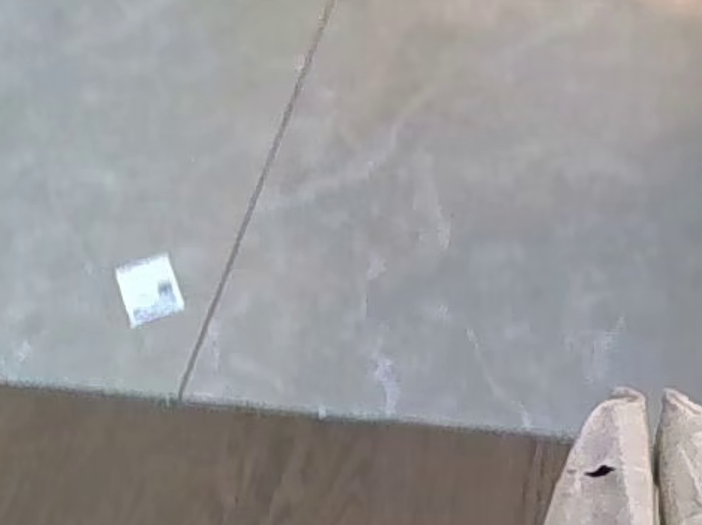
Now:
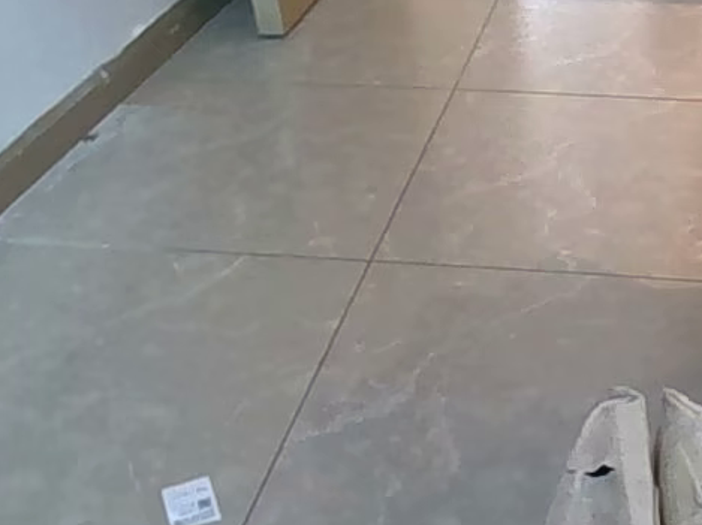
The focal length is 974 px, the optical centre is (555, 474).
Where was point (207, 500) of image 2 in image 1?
[167, 284]
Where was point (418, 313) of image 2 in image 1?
[398, 47]
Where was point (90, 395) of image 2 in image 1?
[25, 155]
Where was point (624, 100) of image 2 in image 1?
out of view
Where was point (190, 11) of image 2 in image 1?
out of view
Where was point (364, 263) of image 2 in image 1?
out of view
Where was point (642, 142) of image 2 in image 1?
out of view
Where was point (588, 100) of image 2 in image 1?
out of view
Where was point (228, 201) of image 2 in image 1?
out of view
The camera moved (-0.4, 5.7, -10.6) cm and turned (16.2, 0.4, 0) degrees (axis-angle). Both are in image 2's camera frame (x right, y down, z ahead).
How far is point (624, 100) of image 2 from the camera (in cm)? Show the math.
In image 1: out of view, so can't triangulate
Depth by eye ~ 184.2 cm
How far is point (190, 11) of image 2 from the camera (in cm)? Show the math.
In image 1: out of view, so can't triangulate
Depth by eye ~ 205.9 cm
